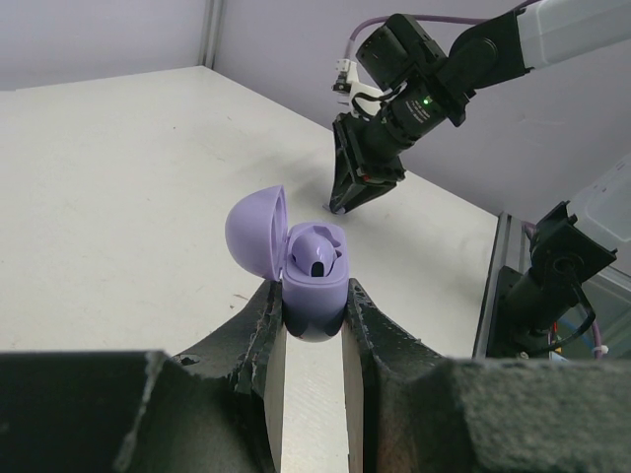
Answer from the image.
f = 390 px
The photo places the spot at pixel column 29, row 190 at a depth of 15.8 in.
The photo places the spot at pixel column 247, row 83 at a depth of 34.2 in.
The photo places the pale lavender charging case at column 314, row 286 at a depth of 4.3 in.
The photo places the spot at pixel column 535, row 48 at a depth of 13.7 in.
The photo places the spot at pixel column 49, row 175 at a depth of 16.9 in.
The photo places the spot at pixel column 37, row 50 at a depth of 22.2 in.
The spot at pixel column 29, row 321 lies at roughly 11.7 in from the camera.
